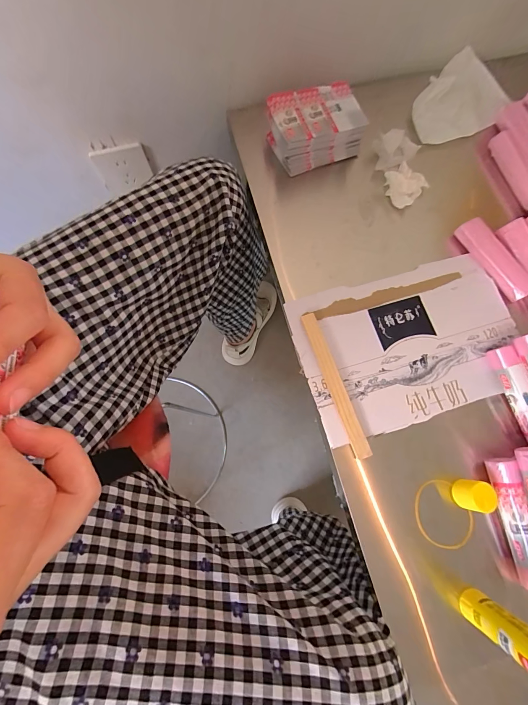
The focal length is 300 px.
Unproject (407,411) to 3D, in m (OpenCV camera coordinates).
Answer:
(0.167, 0.069, 0.351)

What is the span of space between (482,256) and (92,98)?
22.56 inches

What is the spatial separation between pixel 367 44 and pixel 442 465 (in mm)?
590

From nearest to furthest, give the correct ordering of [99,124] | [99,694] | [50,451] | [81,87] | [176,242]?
[50,451], [99,694], [176,242], [81,87], [99,124]

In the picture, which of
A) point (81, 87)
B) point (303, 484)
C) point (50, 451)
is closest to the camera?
point (50, 451)

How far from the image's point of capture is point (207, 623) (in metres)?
0.253

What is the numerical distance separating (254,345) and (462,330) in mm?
510

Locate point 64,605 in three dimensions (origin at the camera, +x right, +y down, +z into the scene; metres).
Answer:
(-0.153, 0.194, 0.232)

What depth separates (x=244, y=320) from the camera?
0.628 meters

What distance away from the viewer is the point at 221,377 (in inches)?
32.52

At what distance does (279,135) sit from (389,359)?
319 mm

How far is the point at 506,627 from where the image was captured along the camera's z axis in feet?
0.841

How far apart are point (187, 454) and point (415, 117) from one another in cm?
81.3

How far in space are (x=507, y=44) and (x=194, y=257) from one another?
85.9 centimetres

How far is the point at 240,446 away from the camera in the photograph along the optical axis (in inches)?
31.21

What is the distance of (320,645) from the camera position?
258 mm

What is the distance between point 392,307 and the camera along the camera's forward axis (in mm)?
385

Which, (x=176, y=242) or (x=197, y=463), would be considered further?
(x=197, y=463)

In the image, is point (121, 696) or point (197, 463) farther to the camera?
point (197, 463)

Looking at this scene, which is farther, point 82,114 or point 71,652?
point 82,114

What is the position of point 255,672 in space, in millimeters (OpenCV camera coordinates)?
(-6, 251, 238)

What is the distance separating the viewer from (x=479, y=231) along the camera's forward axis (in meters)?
0.404

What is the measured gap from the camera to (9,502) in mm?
110
